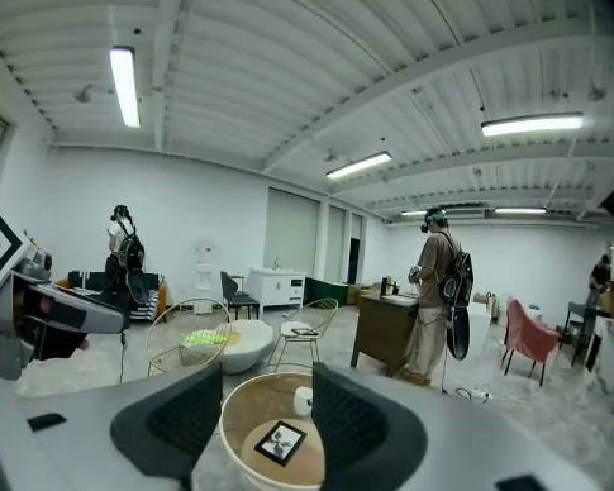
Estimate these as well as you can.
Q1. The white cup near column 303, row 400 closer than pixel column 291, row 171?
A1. yes

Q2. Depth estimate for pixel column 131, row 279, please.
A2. ~163.5 centimetres

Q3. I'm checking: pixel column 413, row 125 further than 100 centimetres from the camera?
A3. yes

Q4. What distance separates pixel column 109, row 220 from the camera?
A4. ~201.5 centimetres

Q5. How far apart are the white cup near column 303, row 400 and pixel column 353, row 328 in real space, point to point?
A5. ~262.6 centimetres

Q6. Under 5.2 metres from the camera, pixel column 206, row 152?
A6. yes

